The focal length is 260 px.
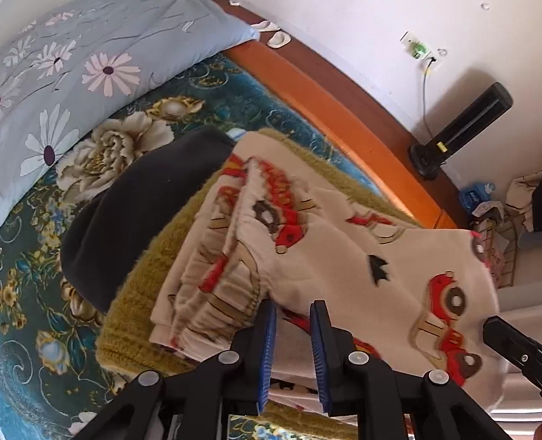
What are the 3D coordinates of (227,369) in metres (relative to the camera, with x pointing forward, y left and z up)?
(0.071, 0.014, -0.045)

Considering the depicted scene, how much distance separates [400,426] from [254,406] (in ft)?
0.136

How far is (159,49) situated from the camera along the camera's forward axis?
504mm

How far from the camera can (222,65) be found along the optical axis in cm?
58.9

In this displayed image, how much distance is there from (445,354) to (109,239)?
244mm

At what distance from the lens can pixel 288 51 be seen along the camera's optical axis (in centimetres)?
122.7

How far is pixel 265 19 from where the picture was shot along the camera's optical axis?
123.5 cm

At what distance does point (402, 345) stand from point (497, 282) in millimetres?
1378

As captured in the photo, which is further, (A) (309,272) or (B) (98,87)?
(B) (98,87)

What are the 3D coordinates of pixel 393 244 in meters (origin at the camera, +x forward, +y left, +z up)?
(0.161, -0.080, -0.016)

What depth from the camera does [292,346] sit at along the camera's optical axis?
0.353 feet

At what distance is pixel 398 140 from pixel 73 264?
1416mm

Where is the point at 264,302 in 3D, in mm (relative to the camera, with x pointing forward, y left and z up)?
(106, 3, -34)

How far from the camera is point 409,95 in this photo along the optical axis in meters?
1.105

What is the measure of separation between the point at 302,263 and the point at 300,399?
0.067 meters

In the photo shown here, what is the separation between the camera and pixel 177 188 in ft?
0.641

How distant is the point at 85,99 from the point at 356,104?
47.49 inches

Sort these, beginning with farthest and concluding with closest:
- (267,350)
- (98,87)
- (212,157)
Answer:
1. (98,87)
2. (212,157)
3. (267,350)

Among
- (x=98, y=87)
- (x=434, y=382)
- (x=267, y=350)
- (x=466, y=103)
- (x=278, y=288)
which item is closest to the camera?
(x=434, y=382)

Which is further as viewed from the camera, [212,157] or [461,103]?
[461,103]

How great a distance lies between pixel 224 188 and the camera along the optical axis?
141 millimetres

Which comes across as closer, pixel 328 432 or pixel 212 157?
pixel 328 432

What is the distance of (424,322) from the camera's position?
13.2cm
